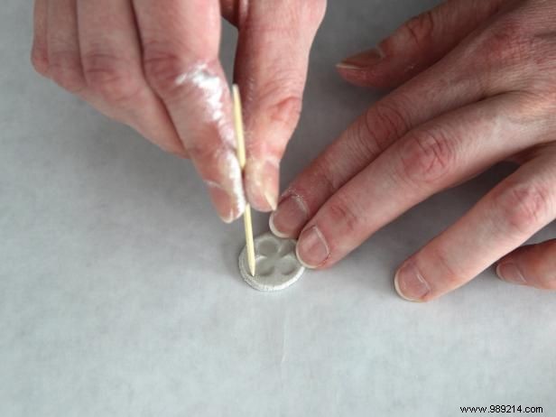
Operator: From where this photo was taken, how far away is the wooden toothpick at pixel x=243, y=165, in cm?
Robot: approx. 27.3 centimeters
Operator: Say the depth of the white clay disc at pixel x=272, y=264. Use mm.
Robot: approx. 321 millimeters
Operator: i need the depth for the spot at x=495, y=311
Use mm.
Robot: approx. 314 millimeters
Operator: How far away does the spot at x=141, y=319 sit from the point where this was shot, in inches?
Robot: approx. 12.2 inches
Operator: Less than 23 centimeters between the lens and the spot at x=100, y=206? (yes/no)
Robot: no
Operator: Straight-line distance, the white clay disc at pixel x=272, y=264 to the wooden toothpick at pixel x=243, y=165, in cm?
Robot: approx. 5.8 centimeters
